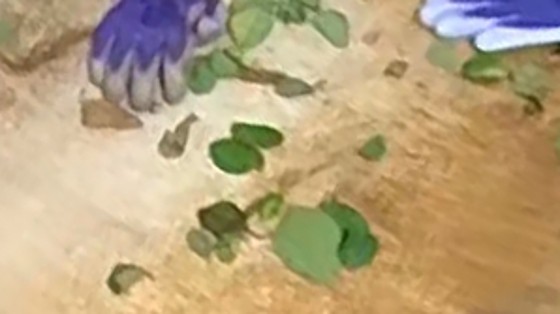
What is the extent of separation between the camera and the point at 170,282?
835 millimetres

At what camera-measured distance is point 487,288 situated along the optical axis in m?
0.828

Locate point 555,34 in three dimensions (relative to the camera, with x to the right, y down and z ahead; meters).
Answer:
(0.211, -0.094, 1.000)

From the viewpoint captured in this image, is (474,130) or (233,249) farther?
(474,130)

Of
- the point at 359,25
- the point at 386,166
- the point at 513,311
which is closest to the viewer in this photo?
the point at 513,311

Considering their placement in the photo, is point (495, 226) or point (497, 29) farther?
point (497, 29)

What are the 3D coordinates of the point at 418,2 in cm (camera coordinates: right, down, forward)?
(11.2, -12.6, 104.9)

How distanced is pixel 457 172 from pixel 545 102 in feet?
0.323

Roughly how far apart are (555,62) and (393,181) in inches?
6.88

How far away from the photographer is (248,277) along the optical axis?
33.01 inches

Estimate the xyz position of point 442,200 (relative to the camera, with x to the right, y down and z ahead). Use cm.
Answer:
(11.2, 3.0, 88.9)

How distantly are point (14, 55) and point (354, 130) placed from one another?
287mm

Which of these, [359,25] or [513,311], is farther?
[359,25]

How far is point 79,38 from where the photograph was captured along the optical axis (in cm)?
102.9

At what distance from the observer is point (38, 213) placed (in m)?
0.887

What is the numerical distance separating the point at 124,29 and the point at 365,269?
307mm

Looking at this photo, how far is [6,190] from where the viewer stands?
90.5 centimetres

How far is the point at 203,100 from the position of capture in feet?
3.157

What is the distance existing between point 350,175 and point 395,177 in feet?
0.104

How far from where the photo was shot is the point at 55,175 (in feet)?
2.978

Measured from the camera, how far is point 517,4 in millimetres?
1019

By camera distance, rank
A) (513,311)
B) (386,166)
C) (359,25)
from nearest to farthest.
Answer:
1. (513,311)
2. (386,166)
3. (359,25)

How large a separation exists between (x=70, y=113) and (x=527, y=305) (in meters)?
0.368
